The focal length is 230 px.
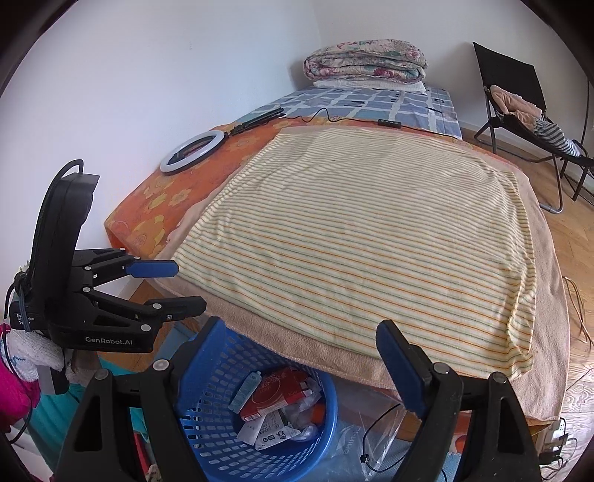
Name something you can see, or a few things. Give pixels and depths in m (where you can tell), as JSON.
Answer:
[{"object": "black folding chair", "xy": [511, 71]}, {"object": "red box", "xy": [275, 397], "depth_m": 0.388}, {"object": "folded quilt", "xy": [366, 61]}]

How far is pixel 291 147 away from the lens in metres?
0.490

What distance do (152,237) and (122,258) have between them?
0.930ft

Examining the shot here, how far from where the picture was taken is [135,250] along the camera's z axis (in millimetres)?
425

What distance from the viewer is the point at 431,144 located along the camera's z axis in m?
0.402

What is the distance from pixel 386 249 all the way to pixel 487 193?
10.00 inches

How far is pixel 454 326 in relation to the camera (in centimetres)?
19.4

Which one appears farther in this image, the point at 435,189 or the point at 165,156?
the point at 165,156

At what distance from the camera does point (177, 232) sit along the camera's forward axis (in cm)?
37.1

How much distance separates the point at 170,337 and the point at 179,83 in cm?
97.1

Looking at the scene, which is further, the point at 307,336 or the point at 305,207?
the point at 305,207

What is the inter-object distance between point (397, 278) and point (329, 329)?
0.314ft

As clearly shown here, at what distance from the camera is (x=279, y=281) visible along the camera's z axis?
27.3 cm

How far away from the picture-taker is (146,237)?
42.8 centimetres

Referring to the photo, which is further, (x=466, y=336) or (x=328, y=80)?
(x=328, y=80)

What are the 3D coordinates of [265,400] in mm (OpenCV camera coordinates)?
(-66, 284, 388)

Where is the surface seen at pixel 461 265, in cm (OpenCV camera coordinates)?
(20.2, 0.9, 23.1)

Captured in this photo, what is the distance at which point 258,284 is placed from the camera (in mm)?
277
